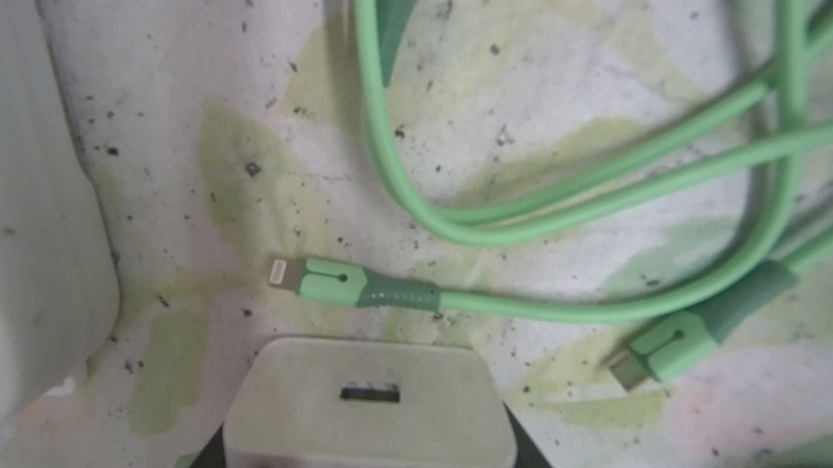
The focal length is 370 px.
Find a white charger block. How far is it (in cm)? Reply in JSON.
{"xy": [368, 437], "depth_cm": 6.8}
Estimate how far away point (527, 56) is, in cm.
7.3
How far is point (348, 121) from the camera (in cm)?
8.0
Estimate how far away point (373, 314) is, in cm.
9.2
